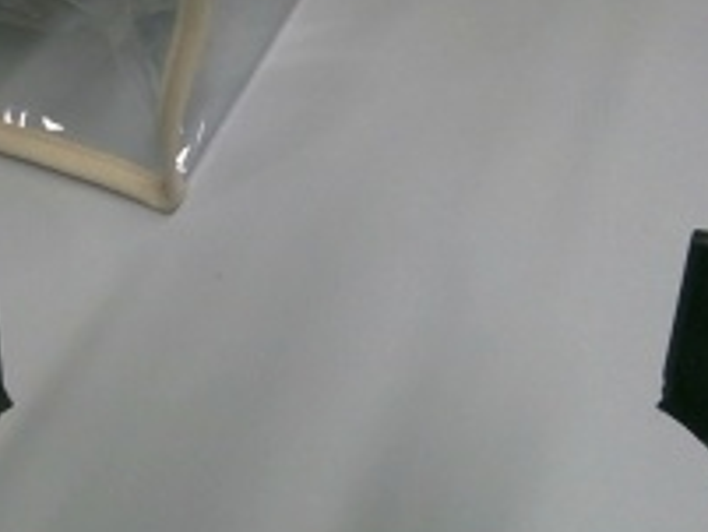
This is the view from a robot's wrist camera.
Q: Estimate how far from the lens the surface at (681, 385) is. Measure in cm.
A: ~9.5 centimetres
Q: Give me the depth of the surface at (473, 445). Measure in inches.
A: ~8.4 inches
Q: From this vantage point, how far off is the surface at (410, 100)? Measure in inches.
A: ~10.9 inches
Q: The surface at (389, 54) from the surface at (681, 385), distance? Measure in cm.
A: ~21.7 centimetres
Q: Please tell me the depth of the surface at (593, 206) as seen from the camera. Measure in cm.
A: ~25.9 centimetres
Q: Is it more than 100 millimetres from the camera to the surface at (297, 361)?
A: Yes
